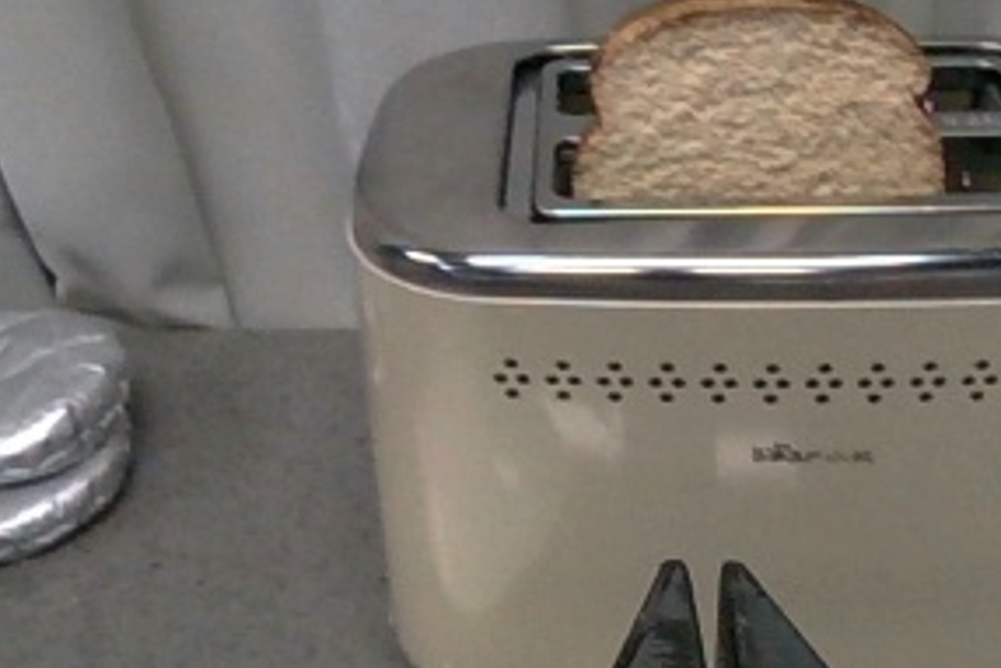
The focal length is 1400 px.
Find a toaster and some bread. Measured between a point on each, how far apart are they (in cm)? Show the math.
Toaster: at (943, 407), depth ≈ 35.9 cm
Bread: at (747, 92), depth ≈ 36.6 cm
Difference across the image ≈ 9.6 cm
Depth difference = 36.6 - 35.9 = 0.7 cm
Total distance = √(difference across the image² + depth difference²) = √(9.6² + 0.7²) = 9.6 cm
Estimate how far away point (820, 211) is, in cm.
35.4
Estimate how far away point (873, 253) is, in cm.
33.9
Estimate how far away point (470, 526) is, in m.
0.391
